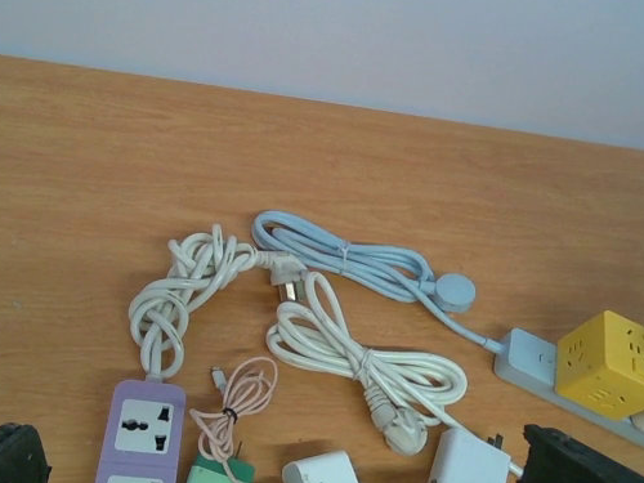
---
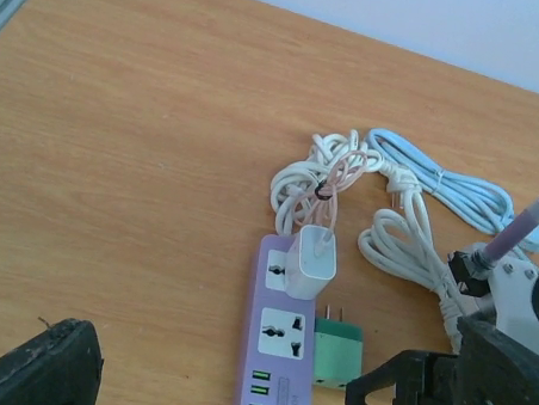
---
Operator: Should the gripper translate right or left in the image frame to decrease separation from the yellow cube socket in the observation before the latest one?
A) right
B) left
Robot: A) right
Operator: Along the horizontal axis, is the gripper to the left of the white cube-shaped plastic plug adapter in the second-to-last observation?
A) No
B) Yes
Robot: B) Yes
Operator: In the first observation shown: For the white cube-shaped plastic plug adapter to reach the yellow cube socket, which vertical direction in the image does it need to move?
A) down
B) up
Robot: B) up
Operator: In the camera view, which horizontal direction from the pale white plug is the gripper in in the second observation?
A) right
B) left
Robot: B) left
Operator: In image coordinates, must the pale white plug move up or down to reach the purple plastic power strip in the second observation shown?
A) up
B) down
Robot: B) down
